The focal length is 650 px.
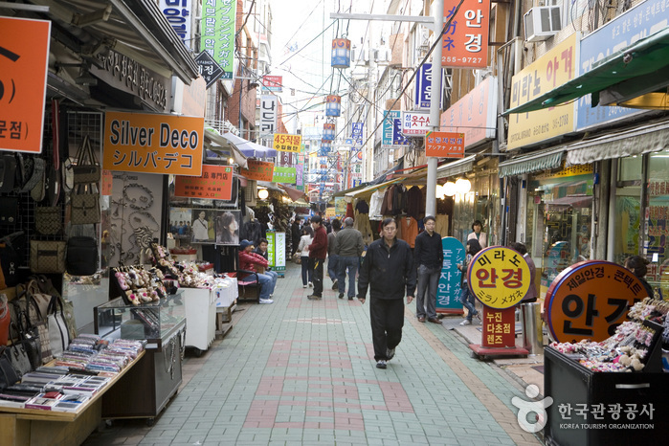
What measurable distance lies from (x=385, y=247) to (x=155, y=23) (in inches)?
188

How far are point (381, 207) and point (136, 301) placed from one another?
14518 millimetres

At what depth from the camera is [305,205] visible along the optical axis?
46688 mm

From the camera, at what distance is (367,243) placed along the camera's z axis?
88.4 ft

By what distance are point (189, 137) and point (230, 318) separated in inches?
174

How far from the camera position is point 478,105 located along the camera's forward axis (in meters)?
16.1

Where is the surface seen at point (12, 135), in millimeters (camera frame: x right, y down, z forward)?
(-1692, -461, 3402)

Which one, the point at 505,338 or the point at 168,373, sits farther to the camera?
the point at 505,338

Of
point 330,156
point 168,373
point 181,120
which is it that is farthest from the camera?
point 330,156

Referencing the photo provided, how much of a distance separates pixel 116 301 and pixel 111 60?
2.38 meters

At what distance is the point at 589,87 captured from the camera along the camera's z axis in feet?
17.8

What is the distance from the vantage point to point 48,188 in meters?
6.10

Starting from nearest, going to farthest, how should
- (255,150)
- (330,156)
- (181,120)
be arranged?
(181,120)
(255,150)
(330,156)

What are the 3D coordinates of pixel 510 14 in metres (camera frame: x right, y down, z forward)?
(4.30, -5.08, 15.79)

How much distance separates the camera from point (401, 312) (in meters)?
8.88

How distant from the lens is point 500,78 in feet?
49.5

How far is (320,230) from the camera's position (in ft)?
54.9

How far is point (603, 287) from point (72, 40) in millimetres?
5185

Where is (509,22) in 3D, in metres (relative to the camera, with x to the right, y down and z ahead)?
(4.26, -4.88, 15.73)

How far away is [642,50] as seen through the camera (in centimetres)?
423

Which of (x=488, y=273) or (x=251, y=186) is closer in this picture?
(x=488, y=273)

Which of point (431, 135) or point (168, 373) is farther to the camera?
point (431, 135)

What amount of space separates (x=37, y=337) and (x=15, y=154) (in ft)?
5.10
